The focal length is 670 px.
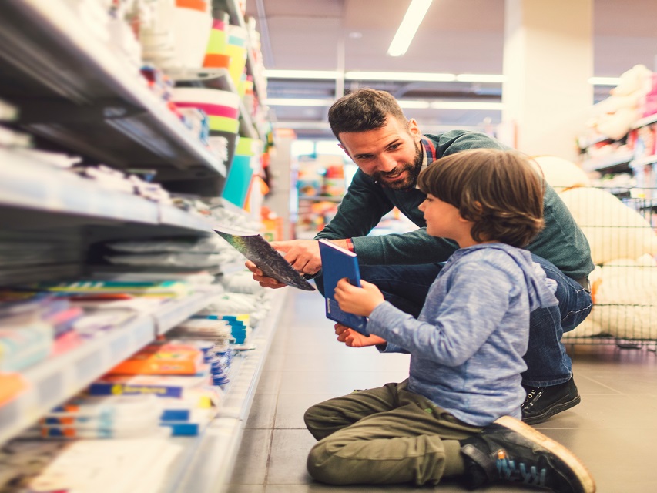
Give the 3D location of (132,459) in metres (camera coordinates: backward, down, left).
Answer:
(-1.05, 0.33, 0.30)

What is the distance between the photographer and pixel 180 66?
1.59 metres

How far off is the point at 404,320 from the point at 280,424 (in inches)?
29.4

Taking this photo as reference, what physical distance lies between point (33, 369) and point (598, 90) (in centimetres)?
1405

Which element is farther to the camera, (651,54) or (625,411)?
(651,54)

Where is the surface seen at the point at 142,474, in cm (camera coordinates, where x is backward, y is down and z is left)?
(-101, 34, 27)

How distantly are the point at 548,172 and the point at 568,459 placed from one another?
2.38m

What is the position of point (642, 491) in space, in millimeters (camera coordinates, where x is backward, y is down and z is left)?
(-1420, 536, -686)

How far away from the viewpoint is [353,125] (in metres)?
1.94

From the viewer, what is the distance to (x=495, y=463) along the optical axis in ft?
4.66

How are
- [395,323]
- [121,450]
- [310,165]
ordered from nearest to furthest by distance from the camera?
[121,450], [395,323], [310,165]

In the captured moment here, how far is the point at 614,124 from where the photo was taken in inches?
237

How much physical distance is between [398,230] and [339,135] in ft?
24.1

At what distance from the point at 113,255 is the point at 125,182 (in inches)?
28.3

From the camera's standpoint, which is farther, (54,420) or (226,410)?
(226,410)

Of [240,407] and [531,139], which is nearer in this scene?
[240,407]

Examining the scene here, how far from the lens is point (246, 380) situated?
1.85m

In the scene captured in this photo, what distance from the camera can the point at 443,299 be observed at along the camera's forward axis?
1479 mm

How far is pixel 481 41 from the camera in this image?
9.44 m

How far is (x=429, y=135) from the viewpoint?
7.28 ft

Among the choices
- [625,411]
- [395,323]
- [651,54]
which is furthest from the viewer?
[651,54]

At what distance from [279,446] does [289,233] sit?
5.84 meters

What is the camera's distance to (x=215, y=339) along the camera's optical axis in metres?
1.72
